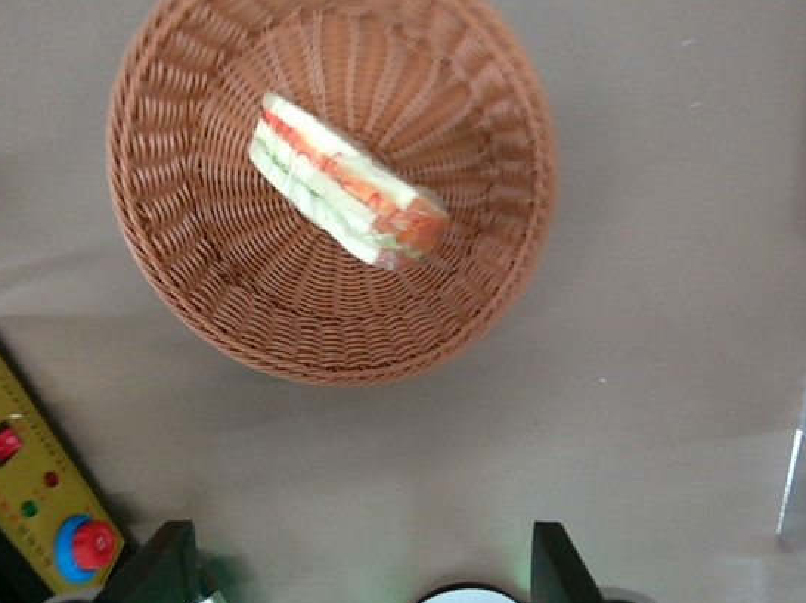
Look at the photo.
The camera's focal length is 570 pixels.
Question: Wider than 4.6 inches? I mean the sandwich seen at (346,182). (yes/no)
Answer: No

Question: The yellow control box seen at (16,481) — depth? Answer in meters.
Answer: Around 0.45 meters

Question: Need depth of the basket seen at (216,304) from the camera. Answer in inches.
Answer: Around 17 inches

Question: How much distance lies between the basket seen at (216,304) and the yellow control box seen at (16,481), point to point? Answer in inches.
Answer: Around 9 inches

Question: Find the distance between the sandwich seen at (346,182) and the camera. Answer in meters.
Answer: Around 0.33 meters

